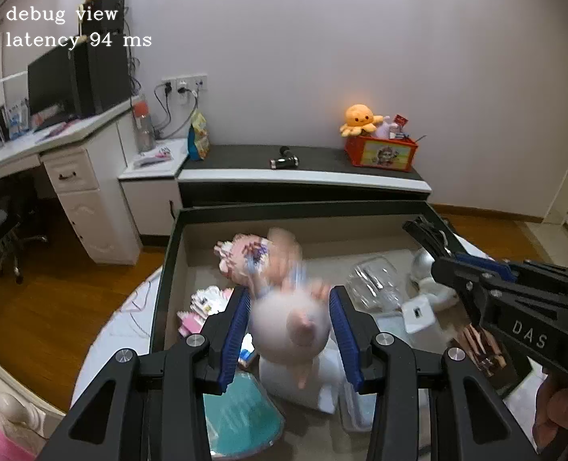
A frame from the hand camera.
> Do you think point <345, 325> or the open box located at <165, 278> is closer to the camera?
Point <345, 325>
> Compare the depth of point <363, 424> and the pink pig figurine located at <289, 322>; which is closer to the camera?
The pink pig figurine located at <289, 322>
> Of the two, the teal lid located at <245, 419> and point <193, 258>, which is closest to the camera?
The teal lid located at <245, 419>
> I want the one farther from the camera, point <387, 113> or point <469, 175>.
Point <469, 175>
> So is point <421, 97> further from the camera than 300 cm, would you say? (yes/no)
No
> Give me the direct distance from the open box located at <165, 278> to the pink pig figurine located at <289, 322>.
About 11.7 cm
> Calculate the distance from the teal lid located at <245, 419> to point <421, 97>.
About 150.3 cm
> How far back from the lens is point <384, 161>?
About 111.7 cm
